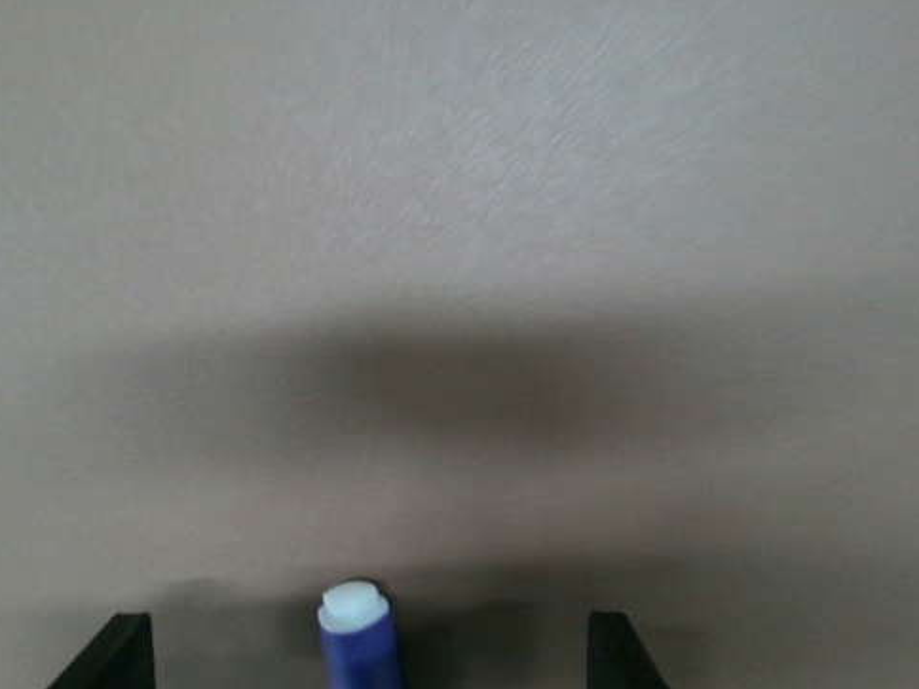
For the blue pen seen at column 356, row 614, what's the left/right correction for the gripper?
left by 2 millimetres
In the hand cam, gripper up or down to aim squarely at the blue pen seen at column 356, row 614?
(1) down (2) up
2
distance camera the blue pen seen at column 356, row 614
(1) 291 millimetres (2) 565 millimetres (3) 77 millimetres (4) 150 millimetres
4
